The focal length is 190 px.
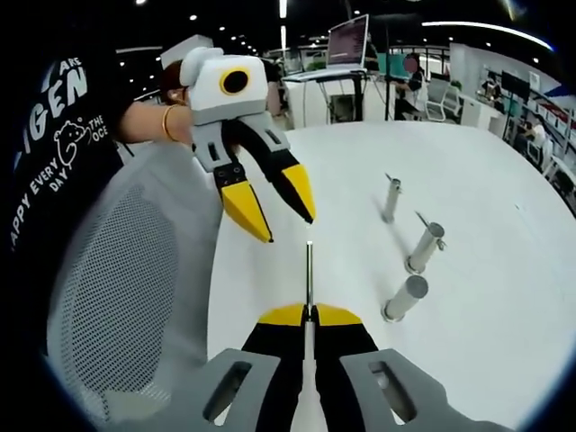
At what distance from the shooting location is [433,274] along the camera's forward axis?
6.78 inches

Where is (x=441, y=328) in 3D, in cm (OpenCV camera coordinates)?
(14.2, 11.0, 12.8)

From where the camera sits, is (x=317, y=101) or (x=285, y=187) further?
(x=317, y=101)

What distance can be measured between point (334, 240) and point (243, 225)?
13.2cm

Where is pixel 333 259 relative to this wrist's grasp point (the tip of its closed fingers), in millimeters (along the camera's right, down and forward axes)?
(34, -17, 85)

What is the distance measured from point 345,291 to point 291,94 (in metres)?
2.076

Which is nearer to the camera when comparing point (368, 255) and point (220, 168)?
point (220, 168)

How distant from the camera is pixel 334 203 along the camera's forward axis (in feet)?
0.902

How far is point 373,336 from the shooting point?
0.143m

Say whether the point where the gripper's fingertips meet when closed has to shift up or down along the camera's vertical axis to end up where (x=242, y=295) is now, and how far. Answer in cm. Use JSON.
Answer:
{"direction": "down", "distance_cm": 2.1}

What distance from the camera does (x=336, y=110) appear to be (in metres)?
2.019

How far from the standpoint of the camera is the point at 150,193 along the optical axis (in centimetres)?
22.2

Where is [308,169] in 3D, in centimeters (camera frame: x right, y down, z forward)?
(1.5, -9.5, 35.3)

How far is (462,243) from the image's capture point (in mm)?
189

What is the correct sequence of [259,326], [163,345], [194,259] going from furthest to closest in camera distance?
[194,259] → [163,345] → [259,326]

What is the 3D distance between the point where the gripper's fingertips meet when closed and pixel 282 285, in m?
0.075

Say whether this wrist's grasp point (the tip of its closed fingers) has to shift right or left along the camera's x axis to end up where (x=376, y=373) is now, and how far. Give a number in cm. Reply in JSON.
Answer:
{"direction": "right", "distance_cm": 2.1}

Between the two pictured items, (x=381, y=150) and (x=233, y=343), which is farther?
(x=381, y=150)

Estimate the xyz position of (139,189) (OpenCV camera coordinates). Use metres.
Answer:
(-0.236, -0.045, 0.203)

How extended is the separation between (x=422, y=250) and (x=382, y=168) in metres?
0.217

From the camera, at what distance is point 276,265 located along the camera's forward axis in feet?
0.702

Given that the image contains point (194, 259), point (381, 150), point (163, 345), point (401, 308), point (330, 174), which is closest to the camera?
point (401, 308)

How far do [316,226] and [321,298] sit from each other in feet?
0.324

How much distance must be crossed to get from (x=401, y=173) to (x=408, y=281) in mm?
262

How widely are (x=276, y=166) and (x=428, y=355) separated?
0.729 feet

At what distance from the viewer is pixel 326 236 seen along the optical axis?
0.772 feet

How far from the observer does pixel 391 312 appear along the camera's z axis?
14.3cm
